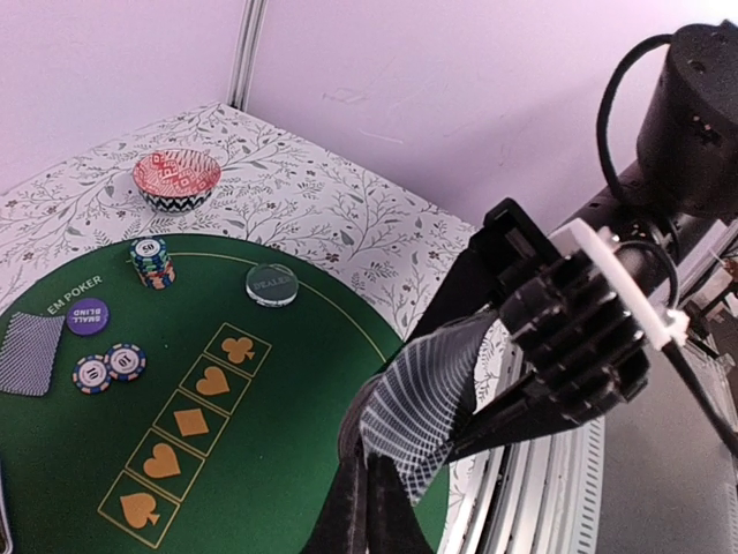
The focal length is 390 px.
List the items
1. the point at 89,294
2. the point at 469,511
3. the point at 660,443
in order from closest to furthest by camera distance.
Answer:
the point at 469,511
the point at 89,294
the point at 660,443

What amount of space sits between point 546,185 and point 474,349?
0.603 m

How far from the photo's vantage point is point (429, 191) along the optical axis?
0.759 meters

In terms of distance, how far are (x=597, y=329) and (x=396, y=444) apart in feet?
0.254

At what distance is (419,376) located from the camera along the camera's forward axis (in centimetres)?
12.5

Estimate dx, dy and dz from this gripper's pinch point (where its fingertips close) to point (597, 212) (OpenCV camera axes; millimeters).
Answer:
(106, -79, 64)

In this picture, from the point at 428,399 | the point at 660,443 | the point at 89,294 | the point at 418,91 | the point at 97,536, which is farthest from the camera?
the point at 418,91

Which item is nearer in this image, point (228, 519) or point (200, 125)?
point (228, 519)

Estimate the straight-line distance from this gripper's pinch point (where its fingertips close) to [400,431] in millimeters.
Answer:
30

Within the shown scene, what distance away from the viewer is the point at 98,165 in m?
0.499

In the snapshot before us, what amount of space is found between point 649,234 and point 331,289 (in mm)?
367

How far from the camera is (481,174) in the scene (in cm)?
69.4

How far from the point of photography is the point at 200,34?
60.0 cm

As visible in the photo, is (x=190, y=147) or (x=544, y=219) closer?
(x=190, y=147)

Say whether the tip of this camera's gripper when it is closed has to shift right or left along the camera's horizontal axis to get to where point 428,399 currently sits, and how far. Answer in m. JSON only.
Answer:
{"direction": "right", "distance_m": 0.022}

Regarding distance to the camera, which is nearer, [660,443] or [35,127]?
[35,127]

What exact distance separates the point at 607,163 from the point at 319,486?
0.308 m

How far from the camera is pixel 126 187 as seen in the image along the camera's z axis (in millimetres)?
482

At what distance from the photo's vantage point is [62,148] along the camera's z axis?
0.466 meters

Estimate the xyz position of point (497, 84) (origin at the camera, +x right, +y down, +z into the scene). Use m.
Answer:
(0.224, -0.319, 0.593)

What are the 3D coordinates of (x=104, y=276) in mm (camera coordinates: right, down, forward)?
(-289, 5, 369)

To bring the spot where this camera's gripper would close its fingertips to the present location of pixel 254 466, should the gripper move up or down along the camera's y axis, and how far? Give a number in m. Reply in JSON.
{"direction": "down", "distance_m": 0.110}

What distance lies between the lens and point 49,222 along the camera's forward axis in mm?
391

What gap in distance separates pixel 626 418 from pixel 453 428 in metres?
0.472

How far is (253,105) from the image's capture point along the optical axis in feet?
2.679

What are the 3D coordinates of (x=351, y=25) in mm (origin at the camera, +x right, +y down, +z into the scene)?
(-27, -457, 633)

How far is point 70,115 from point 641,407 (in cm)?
98.1
